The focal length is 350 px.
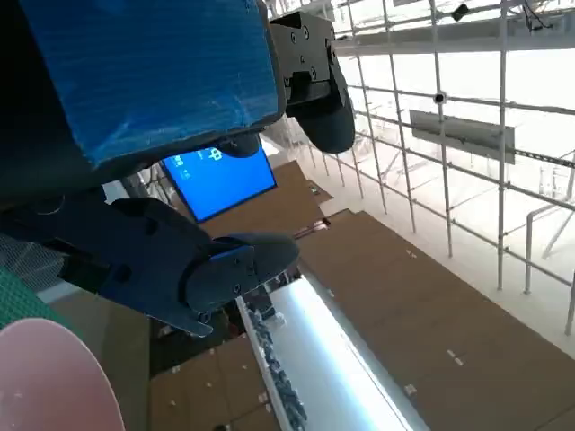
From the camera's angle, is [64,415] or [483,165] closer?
[64,415]

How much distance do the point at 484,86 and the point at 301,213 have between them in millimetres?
1772

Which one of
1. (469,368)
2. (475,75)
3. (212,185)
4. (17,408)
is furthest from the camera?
(475,75)

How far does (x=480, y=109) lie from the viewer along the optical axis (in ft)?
8.886

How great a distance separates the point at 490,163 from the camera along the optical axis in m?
2.810

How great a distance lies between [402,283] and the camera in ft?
8.666

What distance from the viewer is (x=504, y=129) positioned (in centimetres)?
257.1

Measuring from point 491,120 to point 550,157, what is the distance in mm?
499

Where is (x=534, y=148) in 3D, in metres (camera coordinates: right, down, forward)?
(1.734, -0.484, 2.442)

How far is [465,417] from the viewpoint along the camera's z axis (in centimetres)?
169.5

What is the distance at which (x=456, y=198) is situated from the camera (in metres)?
3.277

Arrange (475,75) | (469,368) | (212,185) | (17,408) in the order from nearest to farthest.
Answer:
(17,408) → (212,185) → (469,368) → (475,75)

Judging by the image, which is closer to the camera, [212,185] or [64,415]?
[64,415]

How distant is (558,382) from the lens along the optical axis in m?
1.719

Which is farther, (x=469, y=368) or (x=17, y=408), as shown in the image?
(x=469, y=368)

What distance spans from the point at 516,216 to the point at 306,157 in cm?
295.9

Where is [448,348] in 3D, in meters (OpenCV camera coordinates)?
(0.951, 0.768, 2.047)

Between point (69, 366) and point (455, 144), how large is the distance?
328.9cm

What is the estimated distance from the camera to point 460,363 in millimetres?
1948

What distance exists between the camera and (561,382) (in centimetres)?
171.1

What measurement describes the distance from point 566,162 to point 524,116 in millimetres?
410

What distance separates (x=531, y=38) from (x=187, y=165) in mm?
2181

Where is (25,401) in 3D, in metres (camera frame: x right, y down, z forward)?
(-0.214, 0.151, 0.286)
